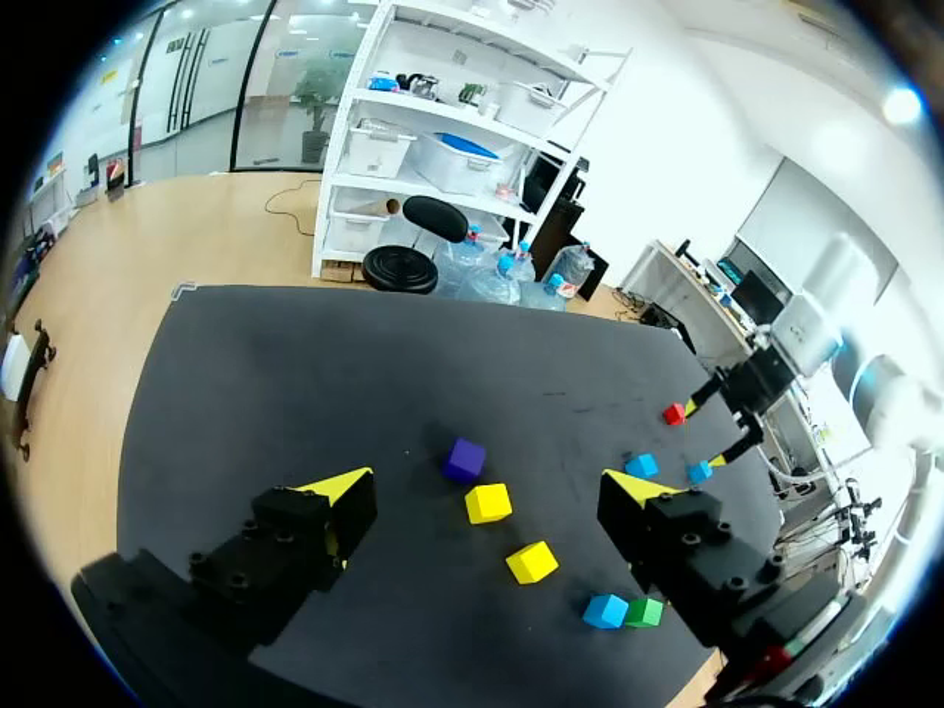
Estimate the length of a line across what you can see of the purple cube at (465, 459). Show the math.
Physical size: about 3.8 cm
Edge pixels: (457, 480), (473, 443)
Apparent size = sqrt((473 - 457)^2 + (480 - 443)^2) = 40 px
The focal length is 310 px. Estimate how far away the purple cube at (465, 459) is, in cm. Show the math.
Depth = focal length * physical size / apparent size = 310 * 3.8 / 40 = 29.4 cm
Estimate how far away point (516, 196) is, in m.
1.666
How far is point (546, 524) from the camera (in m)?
0.287
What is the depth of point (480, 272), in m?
1.295
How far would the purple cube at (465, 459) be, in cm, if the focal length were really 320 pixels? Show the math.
Depth = focal length * physical size / apparent size = 320 * 3.8 / 40 = 30.4 cm
